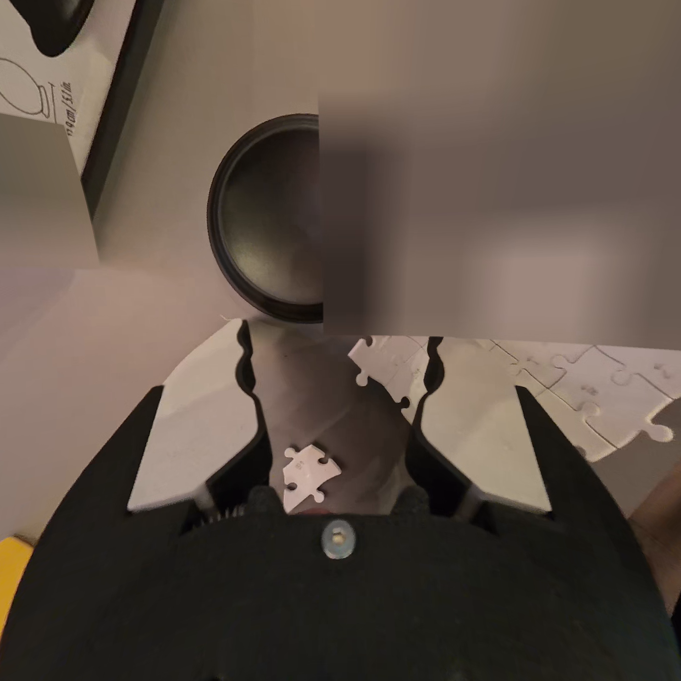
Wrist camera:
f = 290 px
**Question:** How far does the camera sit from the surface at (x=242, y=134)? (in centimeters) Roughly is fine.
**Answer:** Around 13 centimeters

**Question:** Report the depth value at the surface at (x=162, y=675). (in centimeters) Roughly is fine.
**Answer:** Around 4 centimeters

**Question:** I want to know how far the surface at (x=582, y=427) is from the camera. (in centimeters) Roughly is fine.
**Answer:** Around 11 centimeters

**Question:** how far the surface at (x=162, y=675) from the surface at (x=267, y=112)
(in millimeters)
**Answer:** Around 169 millimeters

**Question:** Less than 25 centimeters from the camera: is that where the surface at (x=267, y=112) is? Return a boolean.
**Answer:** True

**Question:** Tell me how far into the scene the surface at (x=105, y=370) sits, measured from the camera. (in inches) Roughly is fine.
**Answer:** Around 6 inches

